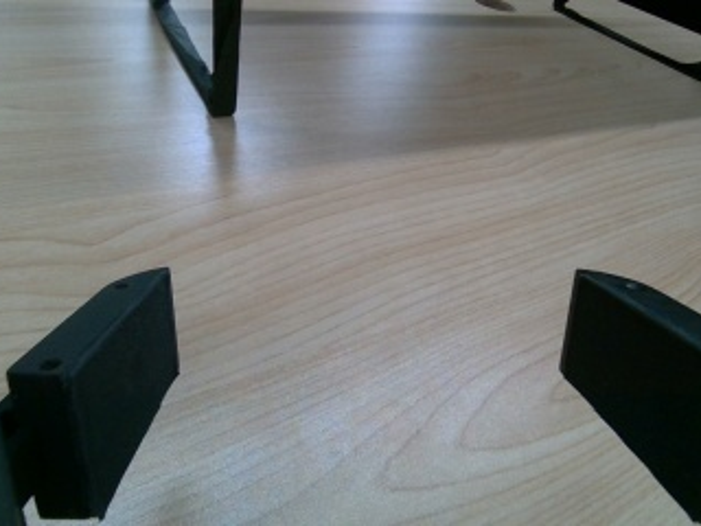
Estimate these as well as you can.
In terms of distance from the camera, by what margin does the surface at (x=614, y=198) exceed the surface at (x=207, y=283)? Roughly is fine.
0.11 m
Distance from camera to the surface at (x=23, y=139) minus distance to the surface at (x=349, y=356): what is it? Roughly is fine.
0.06 m
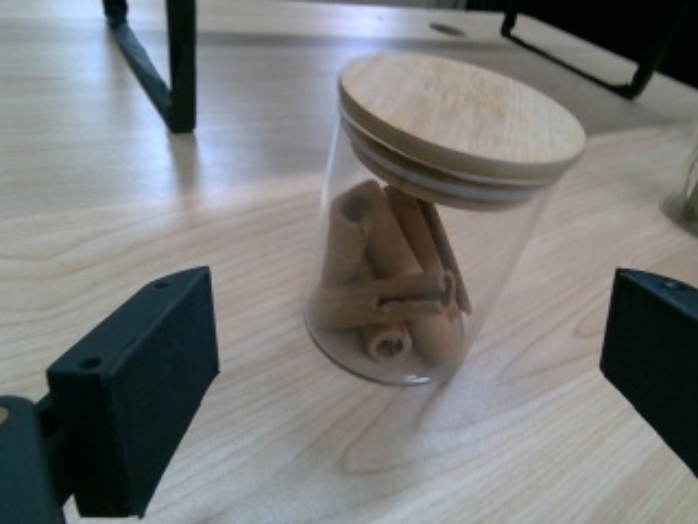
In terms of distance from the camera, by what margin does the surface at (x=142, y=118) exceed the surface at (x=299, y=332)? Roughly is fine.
0.12 m
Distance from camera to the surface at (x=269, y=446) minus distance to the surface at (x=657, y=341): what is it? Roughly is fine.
0.07 m
